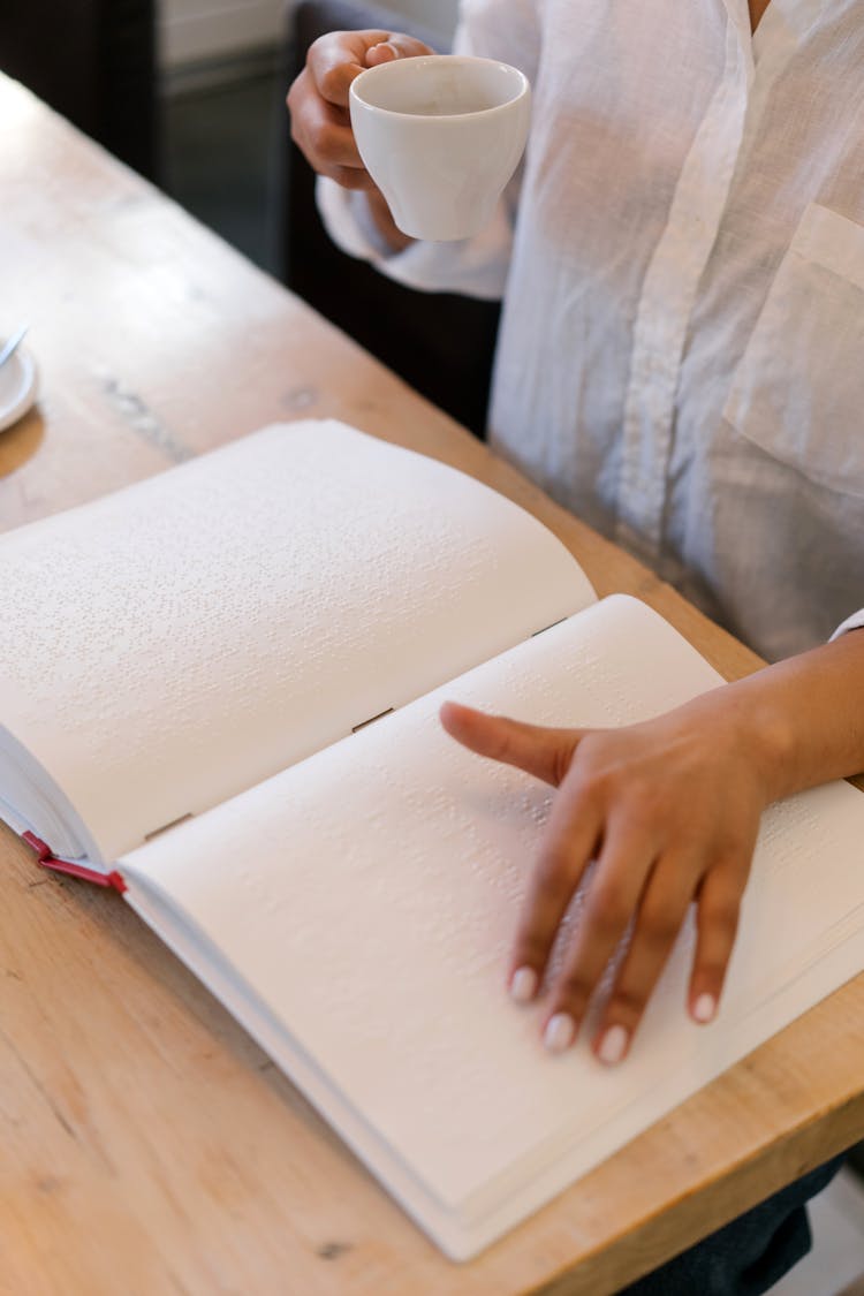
[request] Please identify which of the surface at (429,543) and the surface at (130,1068) is nearest the camera.
[reply] surface at (130,1068)
[request] At what distance from the camera does the white ceramic cup at (440,138) appear, in inches? Just the number.
[reply] 33.9
[request] Depth to the surface at (412,581), please. (in inches) Just the number.
[reply] 36.0
[request] How far apart are the white ceramic cup at (440,138) and the surface at (412,581) in real space, point to point, in inches? Just the number.
[reply] 7.4
